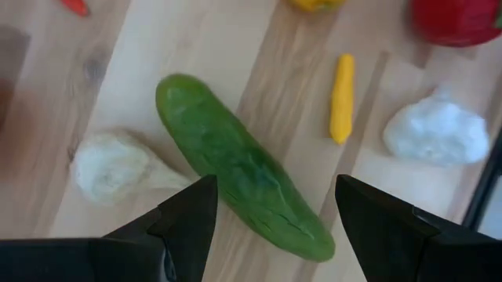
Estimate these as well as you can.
Reading the image from right to left, which do you come to first, the green cucumber at (238,169) or the small yellow chili at (340,99)? Answer: The small yellow chili
If this image were mirrored left-to-right, would the small yellow chili at (340,99) then be to the left or right of the green cucumber at (238,169)? Answer: Left
